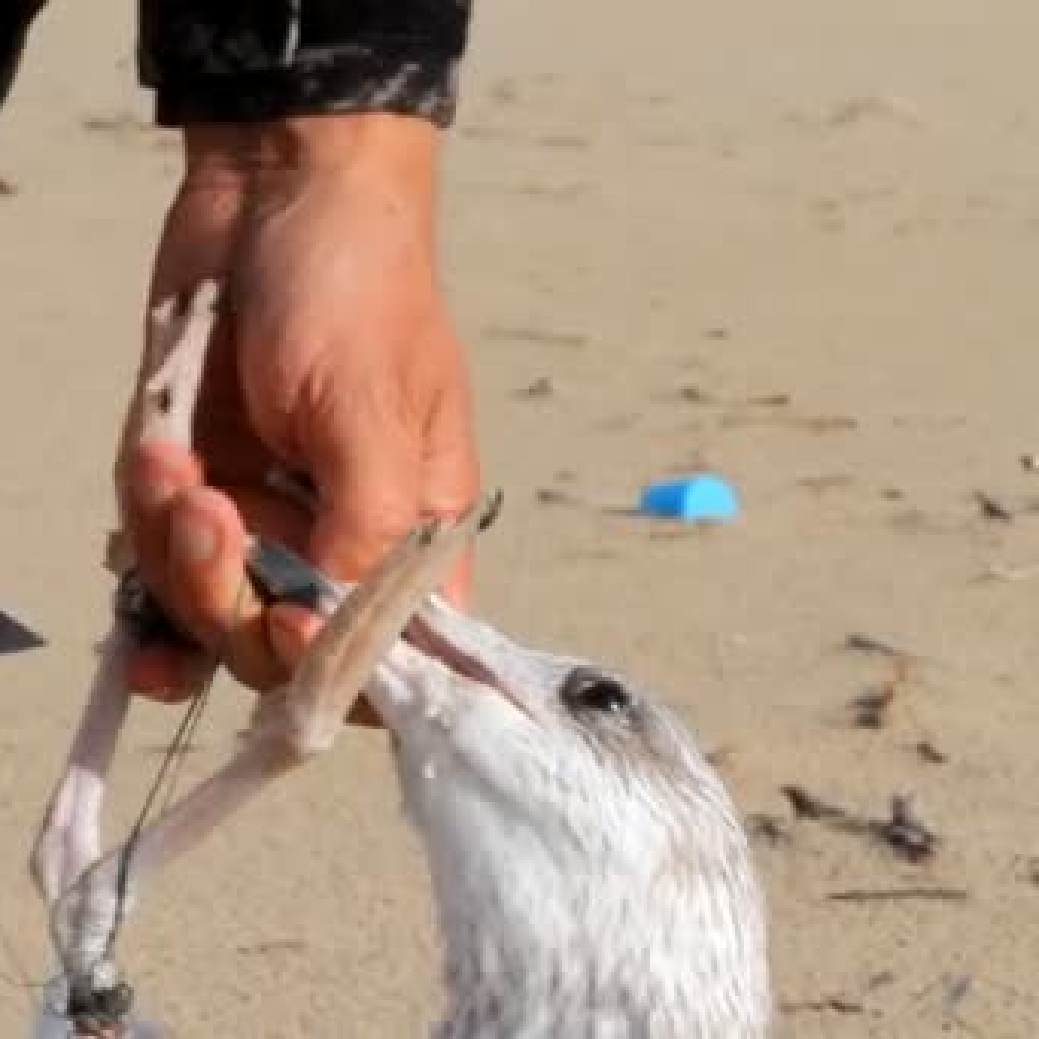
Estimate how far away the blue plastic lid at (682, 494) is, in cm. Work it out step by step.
Endpoints: (637, 502), (739, 498)
Physical span: about 16.7 cm
Apparent span = sqrt((739 - 637)^2 + (502 - 498)^2) = 102 px
Focal length: about 3740 px
Distance = focal length * physical span / apparent span = 3740 * 16.7 / 102 = 612.3 cm
